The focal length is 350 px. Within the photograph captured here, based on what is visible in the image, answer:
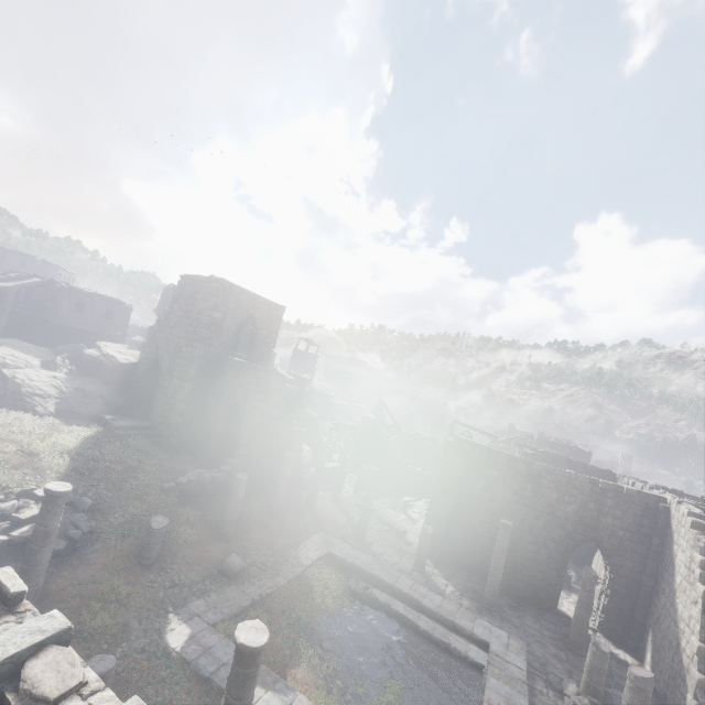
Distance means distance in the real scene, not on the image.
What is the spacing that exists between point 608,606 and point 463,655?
8.75 meters

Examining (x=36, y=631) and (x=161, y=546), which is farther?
(x=161, y=546)

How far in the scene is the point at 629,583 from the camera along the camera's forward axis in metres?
16.5

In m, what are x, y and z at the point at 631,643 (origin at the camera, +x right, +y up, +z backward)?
(12.49, -13.03, -15.77)

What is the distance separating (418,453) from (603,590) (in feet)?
69.0

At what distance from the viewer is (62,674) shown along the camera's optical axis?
3.91 meters

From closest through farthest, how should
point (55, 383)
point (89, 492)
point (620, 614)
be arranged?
point (89, 492) < point (620, 614) < point (55, 383)

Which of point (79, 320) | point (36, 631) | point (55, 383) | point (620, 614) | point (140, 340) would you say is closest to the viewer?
point (36, 631)

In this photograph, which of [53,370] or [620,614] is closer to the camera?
[620,614]

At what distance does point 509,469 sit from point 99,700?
19505mm

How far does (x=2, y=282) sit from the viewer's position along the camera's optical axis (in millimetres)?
27422

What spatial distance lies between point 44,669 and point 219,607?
9.08 meters

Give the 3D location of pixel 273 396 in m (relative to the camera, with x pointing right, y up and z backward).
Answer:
(-4.29, -2.37, -19.19)

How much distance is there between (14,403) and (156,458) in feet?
25.8

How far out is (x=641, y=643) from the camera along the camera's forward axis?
1543 centimetres

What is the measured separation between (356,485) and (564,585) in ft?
47.0

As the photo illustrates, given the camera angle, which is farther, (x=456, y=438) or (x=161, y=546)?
(x=456, y=438)

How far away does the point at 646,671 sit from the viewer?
8898mm

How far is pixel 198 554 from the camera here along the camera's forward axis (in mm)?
13406

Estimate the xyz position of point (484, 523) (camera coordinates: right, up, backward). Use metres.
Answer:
(7.28, -9.47, -19.48)

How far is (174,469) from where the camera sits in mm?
17922

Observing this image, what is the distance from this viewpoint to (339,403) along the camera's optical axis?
2266 inches

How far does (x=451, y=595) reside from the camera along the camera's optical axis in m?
16.5
